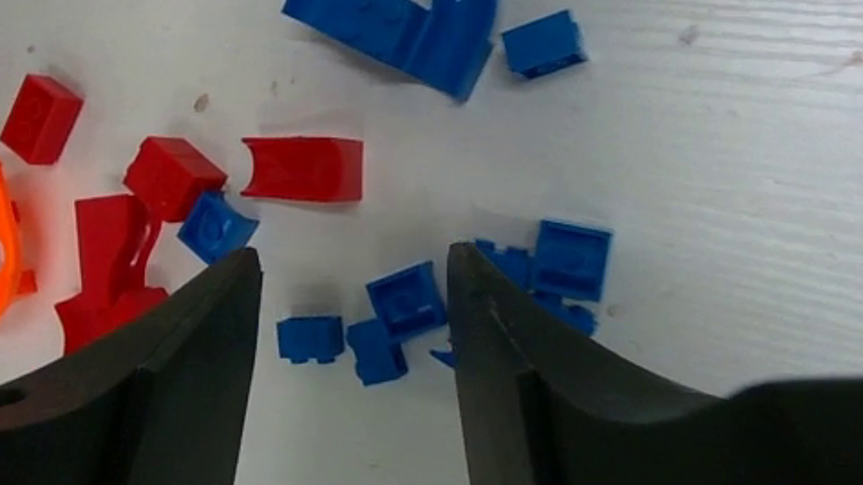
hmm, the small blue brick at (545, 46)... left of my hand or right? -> right
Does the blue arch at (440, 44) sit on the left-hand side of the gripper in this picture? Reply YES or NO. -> NO
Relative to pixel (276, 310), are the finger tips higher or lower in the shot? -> higher
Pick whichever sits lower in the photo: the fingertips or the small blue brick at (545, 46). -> the fingertips
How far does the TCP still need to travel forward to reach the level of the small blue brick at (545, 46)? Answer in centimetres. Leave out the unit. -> 3.8
